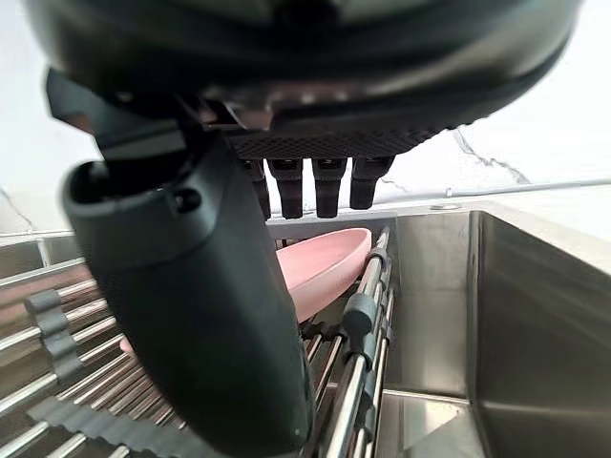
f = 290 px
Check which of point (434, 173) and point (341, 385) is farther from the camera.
Point (434, 173).

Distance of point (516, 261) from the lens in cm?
18.3 cm.

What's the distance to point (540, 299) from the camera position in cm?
15.6 cm.

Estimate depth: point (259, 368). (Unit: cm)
6.0 cm.

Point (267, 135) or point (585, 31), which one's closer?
Point (267, 135).

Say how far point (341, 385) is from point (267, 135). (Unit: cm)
8.9 cm.

